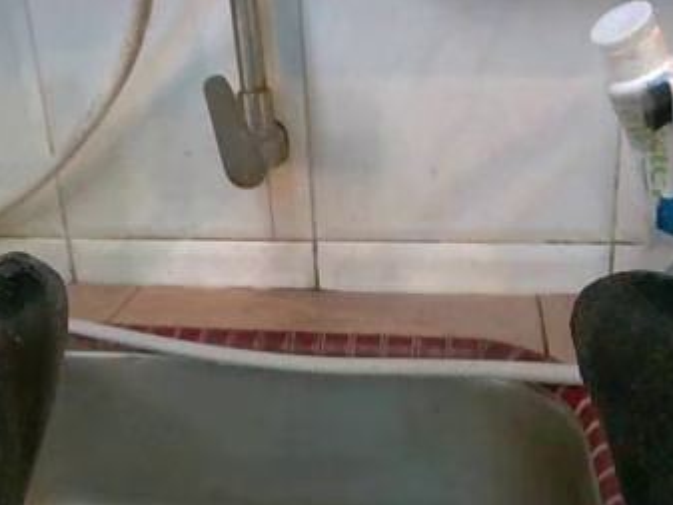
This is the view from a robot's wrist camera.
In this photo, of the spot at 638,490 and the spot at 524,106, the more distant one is the spot at 524,106.
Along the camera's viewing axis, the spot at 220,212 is 22 inches out.
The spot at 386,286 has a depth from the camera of 22 inches.
